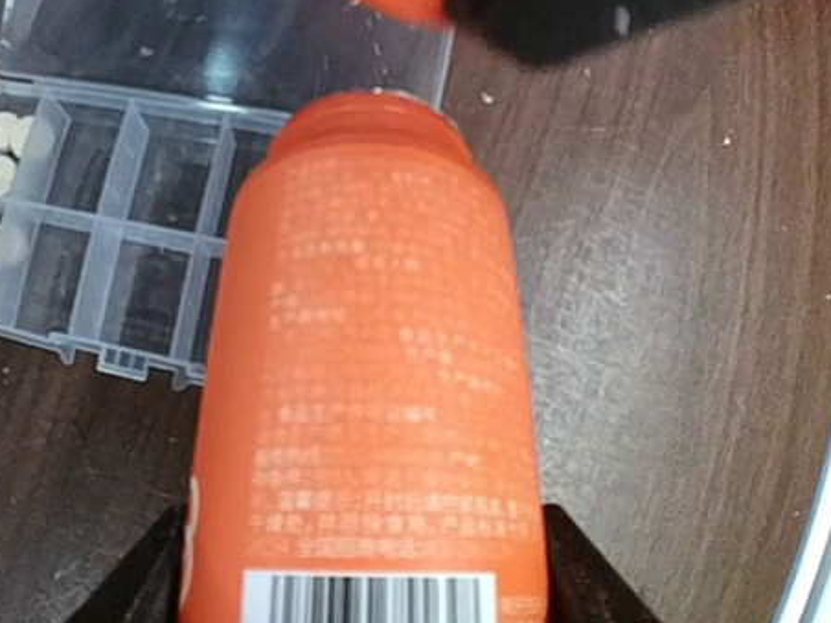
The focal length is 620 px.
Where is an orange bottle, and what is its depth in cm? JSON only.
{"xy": [366, 497], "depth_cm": 6.3}
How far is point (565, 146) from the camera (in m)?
0.175
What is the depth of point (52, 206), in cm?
14.8
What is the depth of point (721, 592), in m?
0.143
